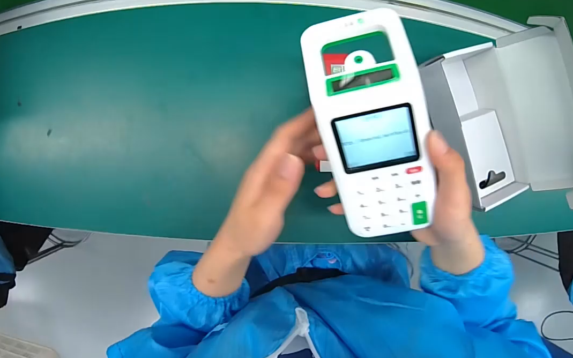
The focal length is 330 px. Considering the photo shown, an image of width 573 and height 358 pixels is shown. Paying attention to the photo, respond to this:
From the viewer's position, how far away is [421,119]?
0.207 m

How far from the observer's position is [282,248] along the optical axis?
18.70 inches

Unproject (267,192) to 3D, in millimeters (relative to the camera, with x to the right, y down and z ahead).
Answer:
(-15, 10, 249)

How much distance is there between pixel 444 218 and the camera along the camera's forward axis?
0.767 ft

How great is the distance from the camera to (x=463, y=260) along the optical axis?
262mm

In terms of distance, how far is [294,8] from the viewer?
1.240ft

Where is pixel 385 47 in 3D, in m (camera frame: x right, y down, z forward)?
(0.075, -0.099, 0.227)

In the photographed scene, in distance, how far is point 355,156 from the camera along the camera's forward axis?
23.1cm

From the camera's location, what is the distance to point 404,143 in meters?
0.219

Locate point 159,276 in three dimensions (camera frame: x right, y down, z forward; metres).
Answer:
(-0.137, 0.105, 0.328)

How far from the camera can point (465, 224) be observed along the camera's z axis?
0.235 m

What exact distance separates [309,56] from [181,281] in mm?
255

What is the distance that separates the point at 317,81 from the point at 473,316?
282mm

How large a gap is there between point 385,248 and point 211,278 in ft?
0.990

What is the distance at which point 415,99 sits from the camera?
20.3 cm
